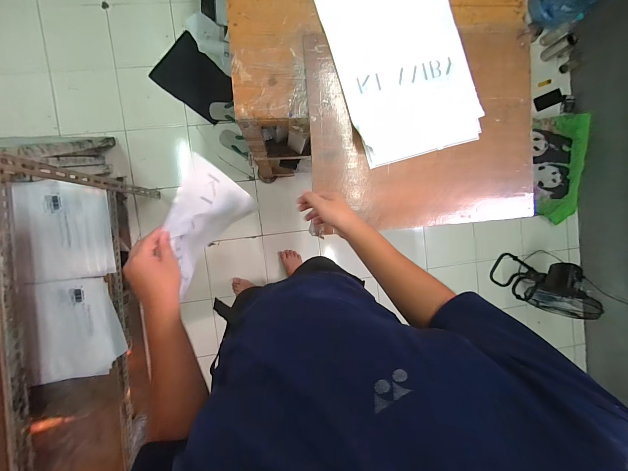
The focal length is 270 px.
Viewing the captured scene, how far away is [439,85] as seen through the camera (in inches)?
26.99

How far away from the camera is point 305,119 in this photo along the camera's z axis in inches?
26.17

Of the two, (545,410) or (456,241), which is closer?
(545,410)

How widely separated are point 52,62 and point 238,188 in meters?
1.503

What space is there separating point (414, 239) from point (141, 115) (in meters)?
1.601

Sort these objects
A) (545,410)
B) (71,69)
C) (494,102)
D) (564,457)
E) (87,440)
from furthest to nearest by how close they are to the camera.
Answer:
(71,69), (87,440), (494,102), (545,410), (564,457)

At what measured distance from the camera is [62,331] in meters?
1.006

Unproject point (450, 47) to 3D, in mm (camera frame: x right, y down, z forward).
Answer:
(335, -461, 672)

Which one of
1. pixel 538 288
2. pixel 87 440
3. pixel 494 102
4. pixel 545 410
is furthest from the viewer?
pixel 538 288

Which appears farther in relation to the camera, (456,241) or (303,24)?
(456,241)

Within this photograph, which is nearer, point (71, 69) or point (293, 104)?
point (293, 104)

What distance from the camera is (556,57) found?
160.5cm

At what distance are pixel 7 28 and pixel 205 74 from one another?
3.107 ft

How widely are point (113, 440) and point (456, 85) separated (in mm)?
1727

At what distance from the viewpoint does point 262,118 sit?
2.176 ft

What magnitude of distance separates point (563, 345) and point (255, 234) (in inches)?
82.10

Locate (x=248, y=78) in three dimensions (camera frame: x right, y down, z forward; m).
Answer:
(-0.154, -0.369, 0.644)

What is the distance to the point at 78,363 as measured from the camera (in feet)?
3.353

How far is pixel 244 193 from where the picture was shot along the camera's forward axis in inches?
27.18

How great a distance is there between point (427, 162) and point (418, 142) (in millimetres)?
54

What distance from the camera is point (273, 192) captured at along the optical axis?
1473 millimetres

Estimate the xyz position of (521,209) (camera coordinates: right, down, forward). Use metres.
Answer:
(0.549, -0.070, 0.728)

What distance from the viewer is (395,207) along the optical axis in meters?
0.687
